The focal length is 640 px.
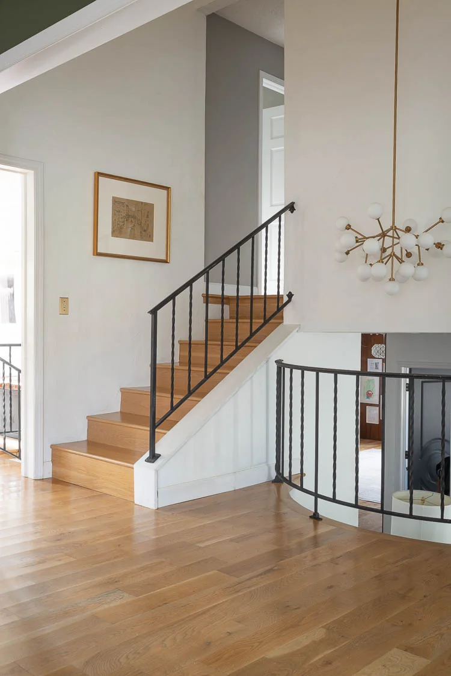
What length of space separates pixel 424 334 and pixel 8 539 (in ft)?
15.9

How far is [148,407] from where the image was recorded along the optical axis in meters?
5.03

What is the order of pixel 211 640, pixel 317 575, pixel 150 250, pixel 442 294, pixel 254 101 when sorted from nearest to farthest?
pixel 211 640, pixel 317 575, pixel 442 294, pixel 150 250, pixel 254 101

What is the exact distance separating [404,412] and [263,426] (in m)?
3.18

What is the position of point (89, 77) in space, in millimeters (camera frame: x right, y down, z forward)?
(-1068, -2052, 5035)

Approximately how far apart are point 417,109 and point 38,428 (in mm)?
3485

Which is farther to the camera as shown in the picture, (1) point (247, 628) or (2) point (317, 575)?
(2) point (317, 575)

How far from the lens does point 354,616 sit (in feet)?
7.82

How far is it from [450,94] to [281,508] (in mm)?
2878

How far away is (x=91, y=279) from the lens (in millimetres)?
5047

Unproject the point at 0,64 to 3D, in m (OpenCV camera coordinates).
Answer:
(-1.00, -1.21, 2.84)

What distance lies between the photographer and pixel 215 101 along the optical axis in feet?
20.5

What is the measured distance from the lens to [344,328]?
4730 mm

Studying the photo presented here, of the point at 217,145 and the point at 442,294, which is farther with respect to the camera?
the point at 217,145

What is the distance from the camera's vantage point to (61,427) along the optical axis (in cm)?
485

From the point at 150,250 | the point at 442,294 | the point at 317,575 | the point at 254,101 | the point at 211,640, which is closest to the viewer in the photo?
the point at 211,640

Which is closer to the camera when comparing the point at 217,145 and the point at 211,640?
the point at 211,640

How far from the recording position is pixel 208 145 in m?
6.18

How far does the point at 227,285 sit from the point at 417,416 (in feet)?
10.3

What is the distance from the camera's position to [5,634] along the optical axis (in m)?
2.25

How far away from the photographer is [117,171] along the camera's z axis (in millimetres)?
5227

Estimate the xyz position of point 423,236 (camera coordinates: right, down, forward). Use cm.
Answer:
(129, -66, 418)

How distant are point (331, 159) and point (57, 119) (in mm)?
2076
